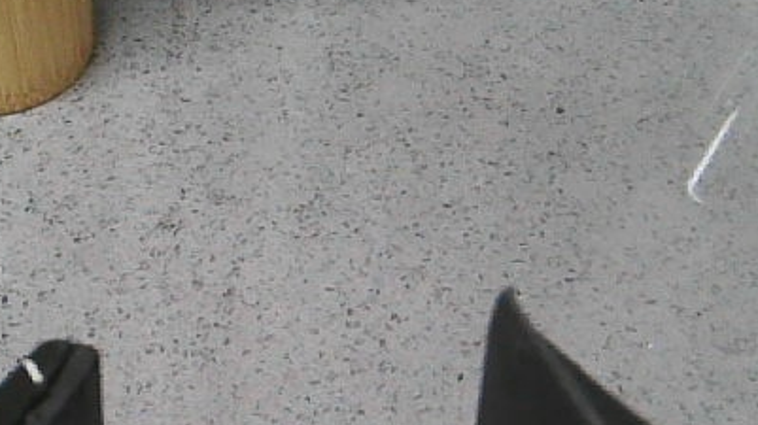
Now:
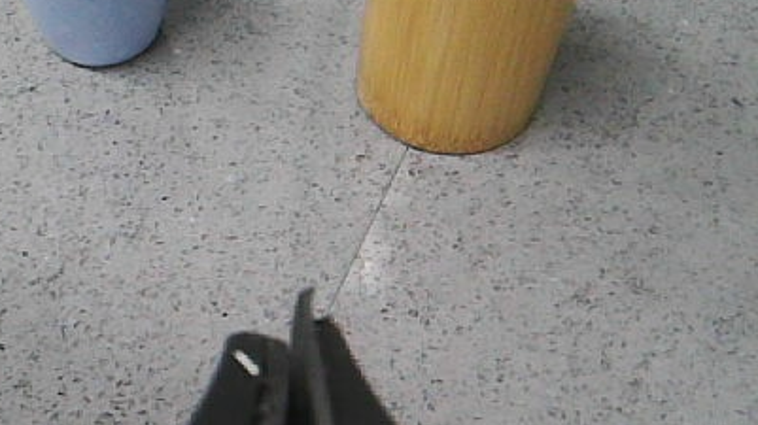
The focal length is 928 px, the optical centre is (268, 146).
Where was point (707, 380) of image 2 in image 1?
[296, 268]
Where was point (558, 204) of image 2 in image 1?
[130, 136]
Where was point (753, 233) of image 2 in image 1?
[319, 115]
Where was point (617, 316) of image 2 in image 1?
[203, 232]
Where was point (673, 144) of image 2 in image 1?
[235, 49]
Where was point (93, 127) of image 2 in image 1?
out of view
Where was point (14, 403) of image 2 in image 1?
out of view
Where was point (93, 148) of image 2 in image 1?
out of view
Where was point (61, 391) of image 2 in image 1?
out of view
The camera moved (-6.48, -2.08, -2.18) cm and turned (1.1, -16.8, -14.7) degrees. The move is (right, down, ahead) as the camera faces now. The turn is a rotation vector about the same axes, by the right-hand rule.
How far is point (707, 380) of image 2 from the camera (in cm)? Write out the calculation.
Same point in image 1: (296, 268)
Lens distortion: small
Without the rotation = (296, 268) rotated by (-1.1, 16.8, 14.7) degrees = (539, 332)
Parallax in x = 539 − 707 = -168 px
Pixels from centre = 539 − 268 = 271 px
Depth = (focal length × move right − pixels from centre × move ahead) ÷ parallax = (928 × (-6.48) − 271 × (-2.18)) ÷ (-168) = (-6013.44 − (-590.78)) ÷ (-168) = -5422.66 ÷ (-168) = 32.3 cm
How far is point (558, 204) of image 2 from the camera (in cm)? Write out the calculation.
Same point in image 1: (130, 136)
Lens distortion: small
Without the rotation = (130, 136) rotated by (-1.1, 16.8, 14.7) degrees = (406, 154)
Parallax in x = 406 − 558 = -152 px
Pixels from centre = 406 − 268 = 138 px
Depth = (focal length × move right − pixels from centre × move ahead) ÷ parallax = (928 × (-6.48) − 138 × (-2.18)) ÷ (-152) = (-6013.44 − (-300.84)) ÷ (-152) = -5712.6 ÷ (-152) = 37.6 cm
